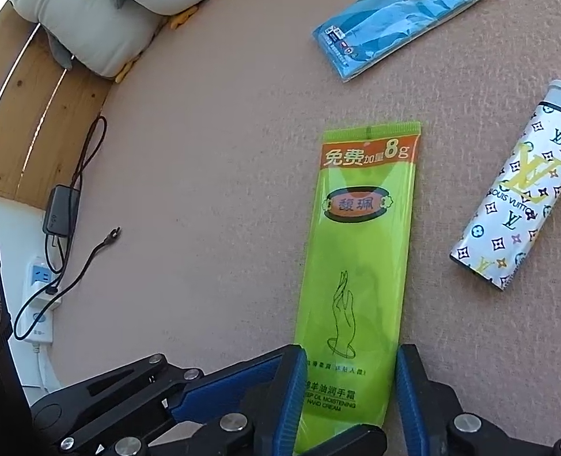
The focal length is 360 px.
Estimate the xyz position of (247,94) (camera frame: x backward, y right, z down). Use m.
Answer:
(-0.229, -0.025, -0.090)

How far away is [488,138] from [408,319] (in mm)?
77

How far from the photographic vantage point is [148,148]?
0.315 metres

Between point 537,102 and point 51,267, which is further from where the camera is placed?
point 51,267

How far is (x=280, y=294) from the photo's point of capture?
0.539ft

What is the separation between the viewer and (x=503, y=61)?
0.391 feet

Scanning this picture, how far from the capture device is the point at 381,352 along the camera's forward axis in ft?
0.374

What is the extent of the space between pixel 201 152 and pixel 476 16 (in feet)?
0.629

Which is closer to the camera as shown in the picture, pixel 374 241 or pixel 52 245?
pixel 374 241

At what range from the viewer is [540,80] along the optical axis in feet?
0.349

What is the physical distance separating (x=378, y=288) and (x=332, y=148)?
6.6 centimetres

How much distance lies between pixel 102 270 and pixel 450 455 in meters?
0.341

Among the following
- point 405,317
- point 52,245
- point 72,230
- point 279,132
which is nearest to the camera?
point 405,317

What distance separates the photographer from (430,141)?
0.438ft

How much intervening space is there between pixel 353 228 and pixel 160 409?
0.106m

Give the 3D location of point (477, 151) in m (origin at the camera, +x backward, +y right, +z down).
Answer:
(-0.119, 0.074, -0.031)

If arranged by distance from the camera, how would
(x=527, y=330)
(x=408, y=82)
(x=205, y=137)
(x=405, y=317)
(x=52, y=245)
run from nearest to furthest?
(x=527, y=330) → (x=405, y=317) → (x=408, y=82) → (x=205, y=137) → (x=52, y=245)

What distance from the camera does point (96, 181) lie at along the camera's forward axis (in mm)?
408

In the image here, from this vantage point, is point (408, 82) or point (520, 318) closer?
point (520, 318)

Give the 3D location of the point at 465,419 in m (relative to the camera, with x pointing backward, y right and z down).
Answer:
(-0.066, 0.042, 0.045)

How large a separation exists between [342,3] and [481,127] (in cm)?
13.9

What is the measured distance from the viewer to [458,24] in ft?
0.453

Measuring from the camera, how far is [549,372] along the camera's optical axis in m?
0.082
